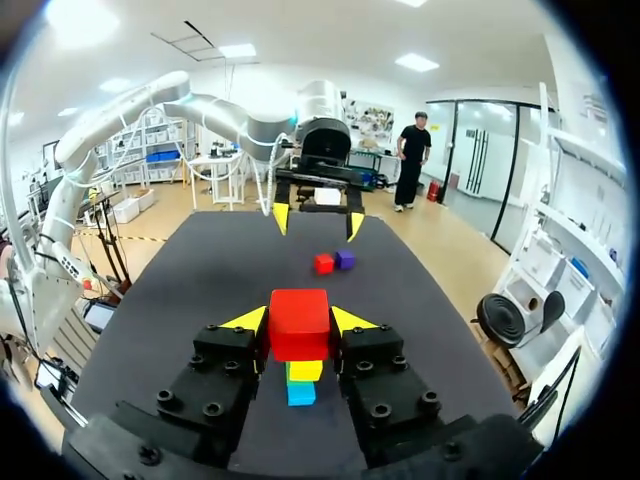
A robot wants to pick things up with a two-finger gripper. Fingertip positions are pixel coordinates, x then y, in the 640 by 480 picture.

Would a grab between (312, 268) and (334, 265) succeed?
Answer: Yes

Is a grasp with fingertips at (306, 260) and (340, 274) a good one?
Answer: Yes

